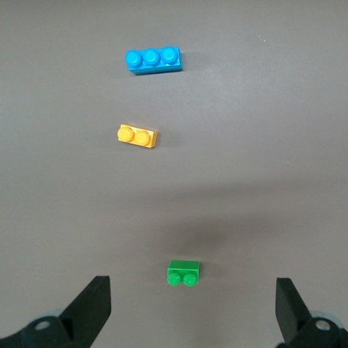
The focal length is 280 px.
**Say whether the arm needs to shift left or right to align with the yellow block at (137, 135).**
left

**Work out how much the end effector should move sideways and vertically to point at the blue three-stud brick at (153, 60). In metres, please. No need to be exact.**
0.09 to the left, 0.24 up

**What is the up/down distance the TCP must travel in the tool frame to align with the yellow block at (137, 135), in metres? No need to be exact.**
0.11 up

**gripper has to go right for the green two-stud brick at (184, 273)? Answer yes or no.**
No

**Along the gripper's axis, how far is the blue three-stud brick at (153, 60) ahead of the jaws, in metres? No need to be exact.**
0.34

